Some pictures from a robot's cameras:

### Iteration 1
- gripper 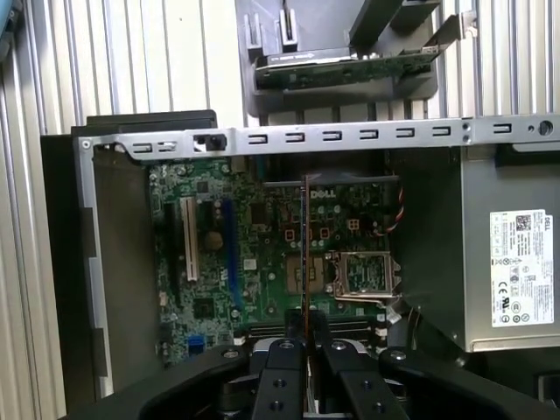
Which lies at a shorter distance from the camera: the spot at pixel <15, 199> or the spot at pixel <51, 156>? The spot at pixel <51, 156>.
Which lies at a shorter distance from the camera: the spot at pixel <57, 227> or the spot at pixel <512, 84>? The spot at pixel <57, 227>.
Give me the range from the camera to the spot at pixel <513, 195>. 22.5 cm.
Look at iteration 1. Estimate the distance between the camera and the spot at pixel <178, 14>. 36.2 cm.

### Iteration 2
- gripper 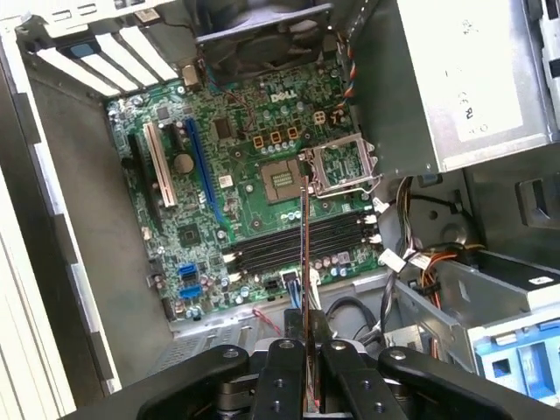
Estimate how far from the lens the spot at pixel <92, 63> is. 28.0 cm.
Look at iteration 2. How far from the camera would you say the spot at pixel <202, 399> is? 9.8 cm.
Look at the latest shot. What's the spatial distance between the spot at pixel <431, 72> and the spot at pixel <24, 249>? 27.6 cm.

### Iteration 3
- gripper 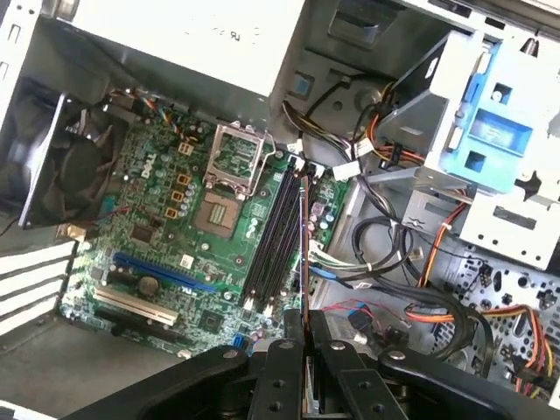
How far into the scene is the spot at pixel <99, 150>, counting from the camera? 27.7 cm.
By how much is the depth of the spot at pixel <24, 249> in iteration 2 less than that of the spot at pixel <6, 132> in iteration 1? 16.1 cm.
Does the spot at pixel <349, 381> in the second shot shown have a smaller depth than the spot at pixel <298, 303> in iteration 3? Yes.

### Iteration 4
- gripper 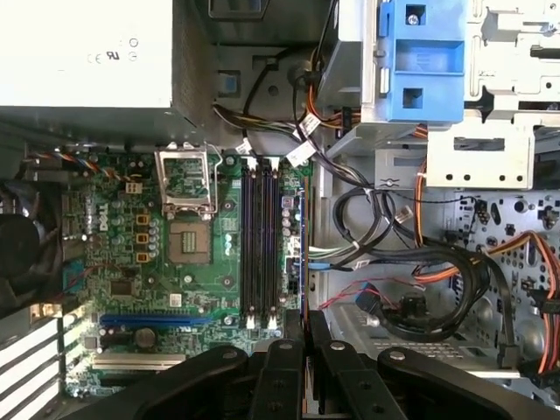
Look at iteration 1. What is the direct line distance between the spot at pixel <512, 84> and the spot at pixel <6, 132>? 55.4 cm.
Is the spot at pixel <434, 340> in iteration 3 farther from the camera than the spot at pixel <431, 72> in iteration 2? Yes.
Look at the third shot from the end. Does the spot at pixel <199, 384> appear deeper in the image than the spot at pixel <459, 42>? No.
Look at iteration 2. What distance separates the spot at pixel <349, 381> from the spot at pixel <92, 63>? 30.4 cm.
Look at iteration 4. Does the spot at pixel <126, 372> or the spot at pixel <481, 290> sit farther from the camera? The spot at pixel <126, 372>.
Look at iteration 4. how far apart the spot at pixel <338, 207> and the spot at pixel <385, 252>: 6.5 cm.
